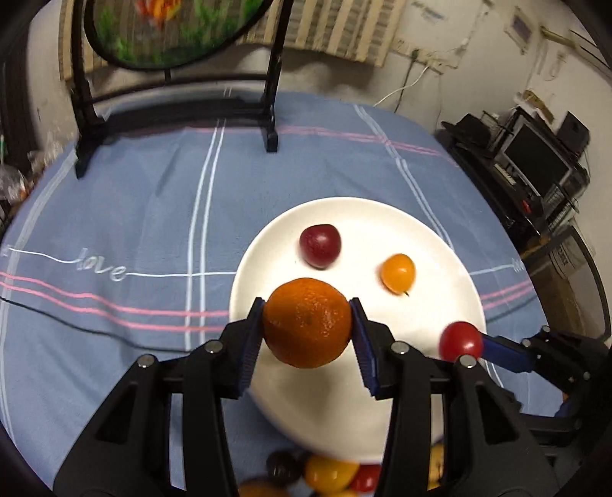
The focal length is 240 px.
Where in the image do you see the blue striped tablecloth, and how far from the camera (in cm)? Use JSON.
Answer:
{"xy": [134, 213], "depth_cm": 21.7}

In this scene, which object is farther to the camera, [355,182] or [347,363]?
[355,182]

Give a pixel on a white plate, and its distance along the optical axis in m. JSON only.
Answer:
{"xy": [432, 244], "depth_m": 0.249}

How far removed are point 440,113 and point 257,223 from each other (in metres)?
1.289

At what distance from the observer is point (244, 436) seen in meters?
0.129

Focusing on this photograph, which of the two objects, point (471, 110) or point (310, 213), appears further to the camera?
point (471, 110)

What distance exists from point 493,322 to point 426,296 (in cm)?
12.4

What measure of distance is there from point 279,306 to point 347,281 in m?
0.134

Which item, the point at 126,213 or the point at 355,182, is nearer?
the point at 126,213

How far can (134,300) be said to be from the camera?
0.556 ft

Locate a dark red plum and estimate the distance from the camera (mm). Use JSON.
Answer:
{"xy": [319, 246], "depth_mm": 203}

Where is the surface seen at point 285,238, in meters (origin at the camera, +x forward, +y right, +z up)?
(0.214, -0.019, 0.004)

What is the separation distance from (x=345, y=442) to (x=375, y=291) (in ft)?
0.475

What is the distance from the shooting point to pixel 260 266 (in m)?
0.192

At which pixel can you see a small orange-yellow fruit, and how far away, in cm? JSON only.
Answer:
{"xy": [397, 272], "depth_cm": 20.9}

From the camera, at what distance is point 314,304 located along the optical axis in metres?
0.098

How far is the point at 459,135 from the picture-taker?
89.9 cm

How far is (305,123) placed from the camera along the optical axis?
15.78 inches

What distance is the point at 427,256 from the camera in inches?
9.81

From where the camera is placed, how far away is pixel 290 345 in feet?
0.318

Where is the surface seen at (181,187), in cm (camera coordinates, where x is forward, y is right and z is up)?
(25.4, -15.2, 6.8)
